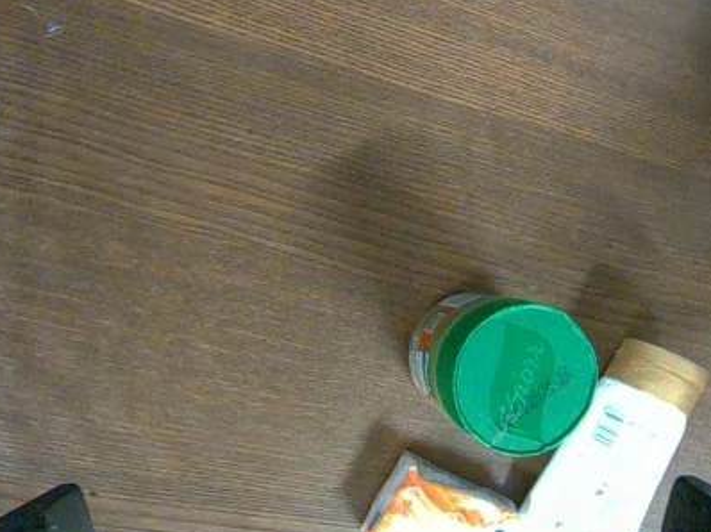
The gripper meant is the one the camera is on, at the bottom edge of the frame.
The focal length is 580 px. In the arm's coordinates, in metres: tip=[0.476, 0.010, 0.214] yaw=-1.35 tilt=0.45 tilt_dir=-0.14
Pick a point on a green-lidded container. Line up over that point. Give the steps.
Green-lidded container: at (501, 352)
Spot straight below the gripper: (309, 355)
Gap right in the picture ≈ 0.075 m
Gap up in the picture ≈ 0.011 m
Picture right, in the arm's axes = (cos(yaw), sin(yaw)) = (cos(-1.35), sin(-1.35)) = (0.219, -0.976)
Picture up, in the arm's axes = (-sin(yaw), cos(yaw)) = (0.976, 0.219)
Move = gap right × picture right + gap up × picture up = 0.075 × (0.219, -0.976) + 0.011 × (0.976, 0.219) = (0.027, -0.071) m
Goal = tip + move = (0.476, 0.010) + (0.027, -0.071) = (0.503, -0.061) m
Length of the move = √(0.027² + (-0.071)²) = 0.076 m
Lined up before the move (within 0.02 m)? 0.076 ≥ 0.02, so no
